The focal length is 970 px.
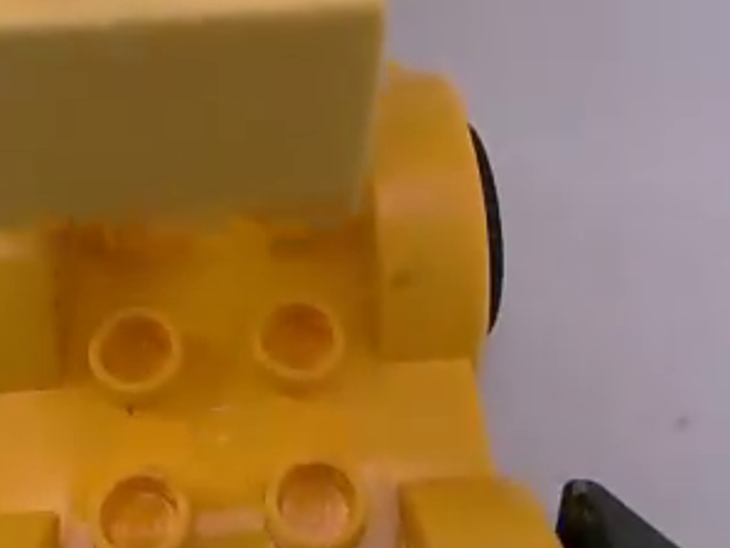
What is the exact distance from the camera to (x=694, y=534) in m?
0.115

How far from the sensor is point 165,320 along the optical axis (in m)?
0.094

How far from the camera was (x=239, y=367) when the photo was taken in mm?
96

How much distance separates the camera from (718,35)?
15.2 centimetres

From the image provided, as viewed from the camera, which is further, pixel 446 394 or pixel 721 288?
pixel 721 288

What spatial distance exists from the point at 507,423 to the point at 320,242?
3.4 cm

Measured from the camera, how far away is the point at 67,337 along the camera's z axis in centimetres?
9.5

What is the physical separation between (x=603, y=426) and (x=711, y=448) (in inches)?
0.49

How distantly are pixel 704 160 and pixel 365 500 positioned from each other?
0.259 feet

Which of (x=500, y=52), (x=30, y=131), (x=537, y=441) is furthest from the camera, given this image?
(x=500, y=52)

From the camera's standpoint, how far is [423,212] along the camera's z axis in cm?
9.4

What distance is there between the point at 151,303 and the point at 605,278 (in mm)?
62

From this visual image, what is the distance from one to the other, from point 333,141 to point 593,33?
0.102 m

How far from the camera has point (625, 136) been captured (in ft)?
0.465

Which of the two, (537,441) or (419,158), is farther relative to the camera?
(537,441)

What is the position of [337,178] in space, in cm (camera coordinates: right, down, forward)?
(-0.2, -0.6, 6.3)

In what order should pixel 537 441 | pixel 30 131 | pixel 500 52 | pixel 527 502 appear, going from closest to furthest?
pixel 30 131, pixel 527 502, pixel 537 441, pixel 500 52

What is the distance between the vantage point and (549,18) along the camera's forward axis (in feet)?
0.497

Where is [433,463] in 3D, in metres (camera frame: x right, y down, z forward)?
(0.006, 0.018, 0.094)

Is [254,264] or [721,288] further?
[721,288]

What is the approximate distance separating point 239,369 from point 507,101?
67 millimetres

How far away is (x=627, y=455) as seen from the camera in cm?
11.9

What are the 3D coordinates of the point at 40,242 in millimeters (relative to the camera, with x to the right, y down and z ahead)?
(-31, -3, 90)
